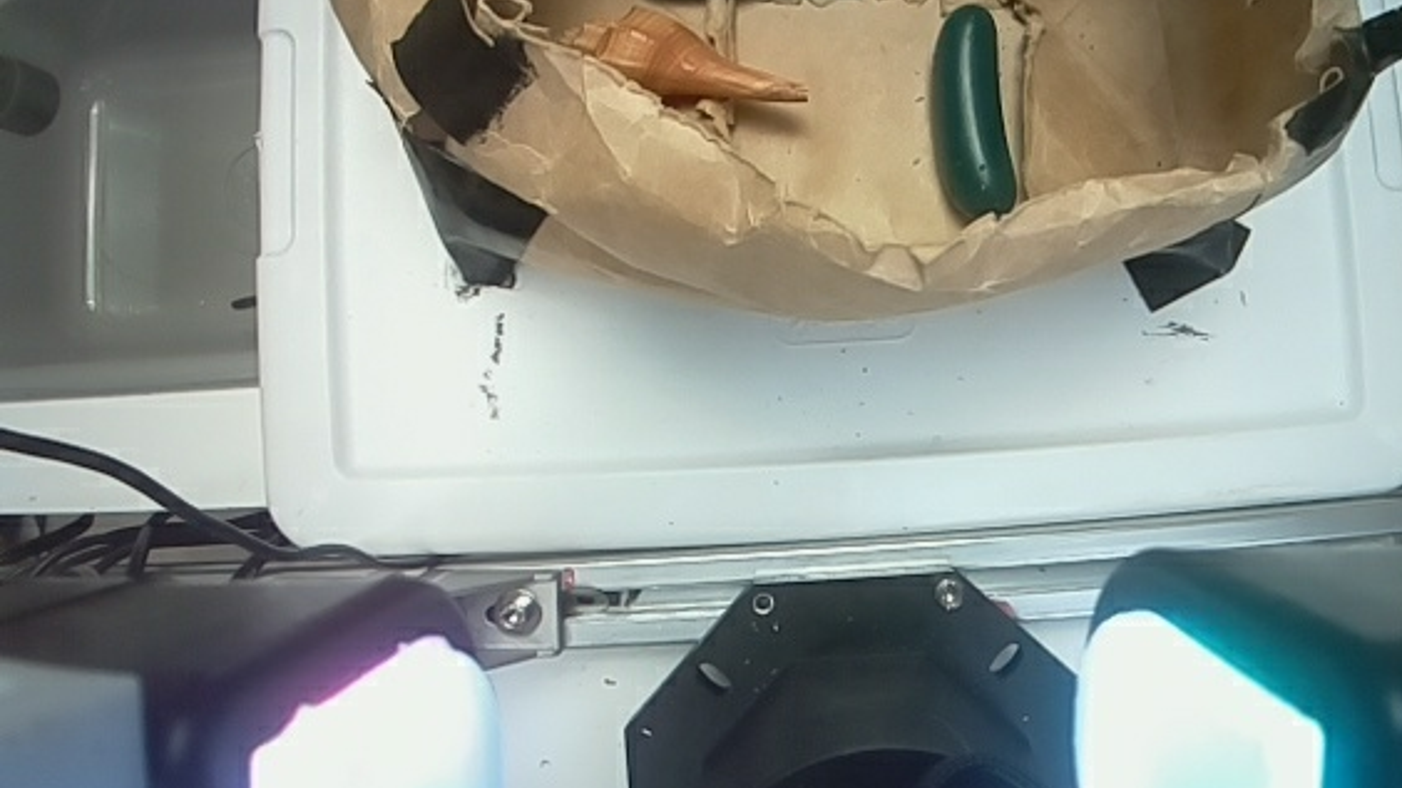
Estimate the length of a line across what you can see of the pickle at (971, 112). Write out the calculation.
Actual size ≈ 2.3 cm
Opposite edges: (931, 118), (1000, 109)
Size in pixels = sqrt((1000 - 931)^2 + (118 - 109)^2) = 70 px
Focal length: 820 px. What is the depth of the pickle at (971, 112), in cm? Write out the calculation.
Depth = focal length * actual size / size in pixels = 820 * 2.3 / 70 = 26.9 cm
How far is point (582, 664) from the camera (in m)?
0.277
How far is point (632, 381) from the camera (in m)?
0.282
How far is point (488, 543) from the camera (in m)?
0.280
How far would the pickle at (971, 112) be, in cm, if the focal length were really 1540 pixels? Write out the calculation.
Depth = focal length * actual size / size in pixels = 1540 * 2.3 / 70 = 50.6 cm
